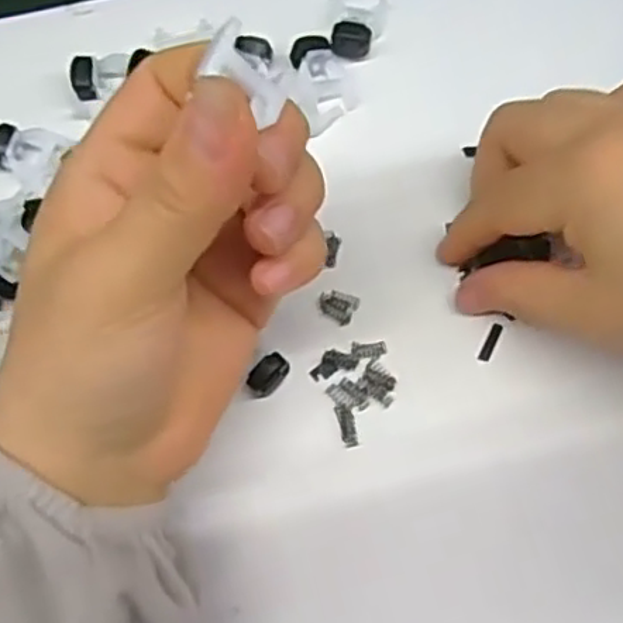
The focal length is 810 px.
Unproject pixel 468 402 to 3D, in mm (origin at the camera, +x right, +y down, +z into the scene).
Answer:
(57, 33, 289)

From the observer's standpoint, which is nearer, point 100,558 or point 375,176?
point 100,558

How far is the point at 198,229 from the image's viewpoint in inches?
7.06

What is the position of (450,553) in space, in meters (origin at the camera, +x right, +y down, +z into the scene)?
(0.049, 0.086, 0.285)

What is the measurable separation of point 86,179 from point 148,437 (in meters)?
0.068

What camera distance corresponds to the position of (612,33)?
335 millimetres

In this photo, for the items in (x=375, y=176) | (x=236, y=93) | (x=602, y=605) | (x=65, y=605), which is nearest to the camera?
(x=236, y=93)

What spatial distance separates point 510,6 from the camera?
352 mm

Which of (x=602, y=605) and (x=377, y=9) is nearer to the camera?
(x=602, y=605)

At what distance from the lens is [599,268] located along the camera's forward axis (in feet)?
0.773

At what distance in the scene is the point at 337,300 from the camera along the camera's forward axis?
0.974 feet

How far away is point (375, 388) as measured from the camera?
0.289 meters

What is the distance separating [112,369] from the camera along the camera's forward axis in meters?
0.191

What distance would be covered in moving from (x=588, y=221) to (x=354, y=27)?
138 mm

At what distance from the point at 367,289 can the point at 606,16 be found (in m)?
0.163

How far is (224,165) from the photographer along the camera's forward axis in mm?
173

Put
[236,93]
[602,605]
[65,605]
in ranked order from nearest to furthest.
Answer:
[236,93] < [65,605] < [602,605]

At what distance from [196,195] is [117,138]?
0.047 m

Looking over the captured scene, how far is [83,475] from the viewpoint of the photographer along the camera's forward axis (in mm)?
209

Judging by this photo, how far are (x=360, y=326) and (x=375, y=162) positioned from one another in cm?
6.5

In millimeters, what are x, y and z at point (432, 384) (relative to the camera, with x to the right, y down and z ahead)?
(44, 26, 291)

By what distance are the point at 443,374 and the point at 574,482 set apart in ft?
0.197

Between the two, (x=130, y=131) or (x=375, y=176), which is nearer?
(x=130, y=131)
